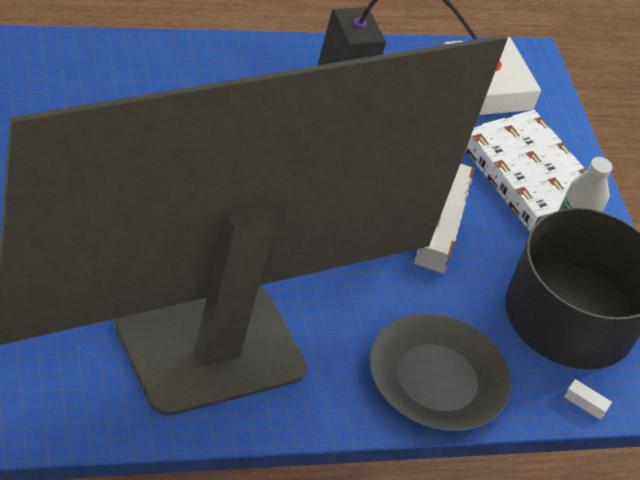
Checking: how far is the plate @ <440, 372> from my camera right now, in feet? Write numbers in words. Seven feet
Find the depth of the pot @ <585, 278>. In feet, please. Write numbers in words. Seven feet
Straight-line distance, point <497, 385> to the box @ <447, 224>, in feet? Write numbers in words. One foot
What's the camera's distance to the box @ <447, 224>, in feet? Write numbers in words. Seven feet
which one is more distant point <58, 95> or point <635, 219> Point <635, 219>
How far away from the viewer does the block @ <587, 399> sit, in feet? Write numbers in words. Seven feet
